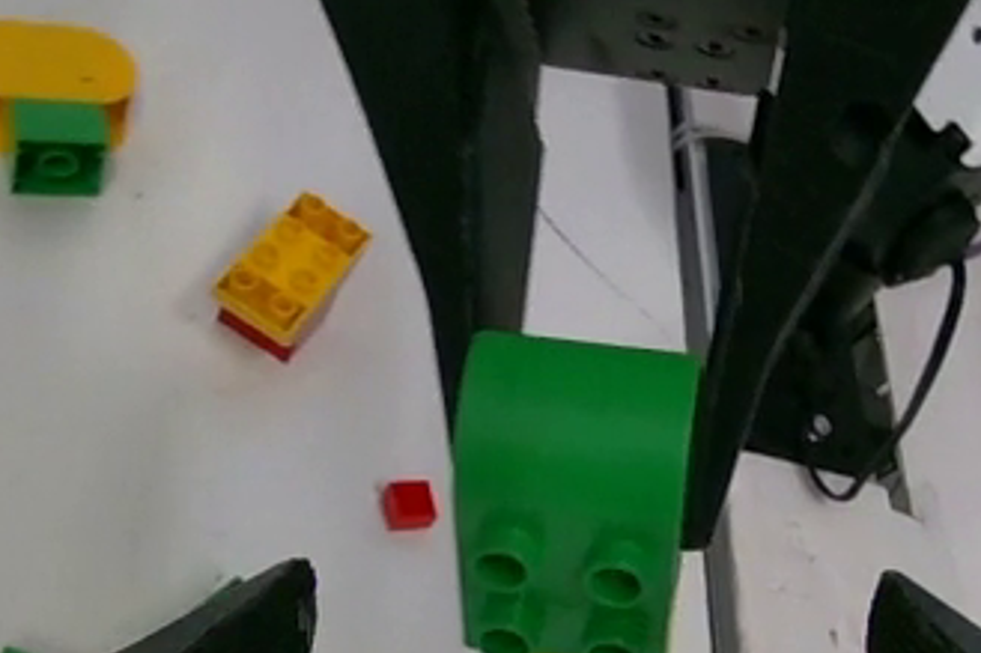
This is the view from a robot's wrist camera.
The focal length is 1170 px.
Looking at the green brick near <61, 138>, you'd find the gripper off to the right in this shot.
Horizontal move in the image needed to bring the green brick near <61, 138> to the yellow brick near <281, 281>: right.
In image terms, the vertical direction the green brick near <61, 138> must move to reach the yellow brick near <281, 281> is down.
